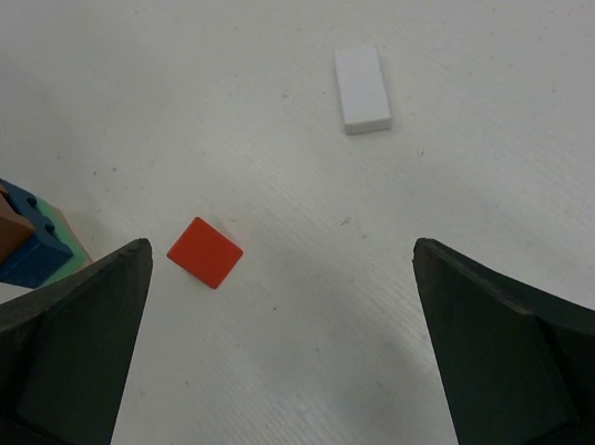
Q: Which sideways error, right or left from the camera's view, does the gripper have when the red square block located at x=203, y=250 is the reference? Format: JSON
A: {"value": "right"}
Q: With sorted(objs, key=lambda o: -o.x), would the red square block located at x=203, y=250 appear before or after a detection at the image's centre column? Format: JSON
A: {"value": "after"}
